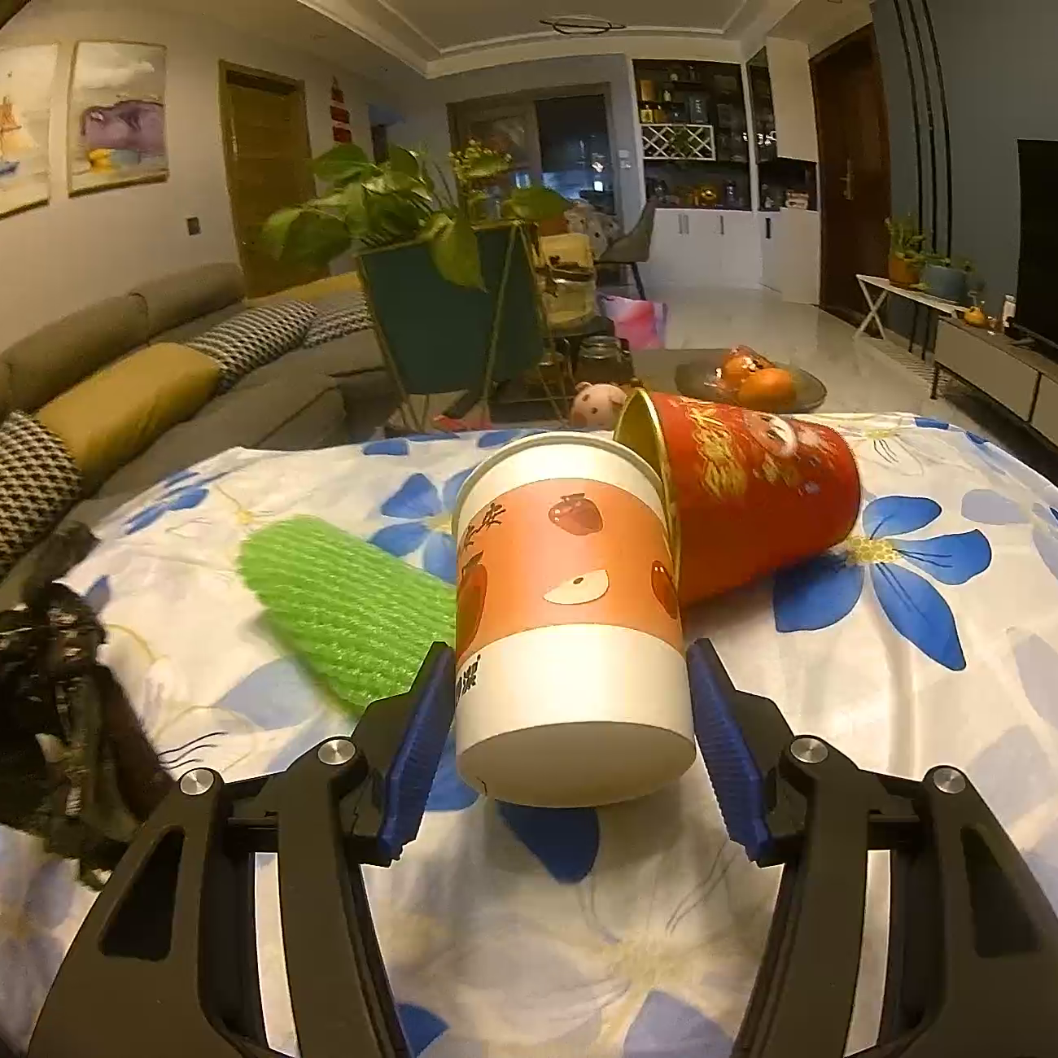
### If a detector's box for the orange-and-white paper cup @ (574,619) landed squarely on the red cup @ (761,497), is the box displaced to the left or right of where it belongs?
right

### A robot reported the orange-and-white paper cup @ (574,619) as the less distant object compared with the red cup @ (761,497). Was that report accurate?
yes

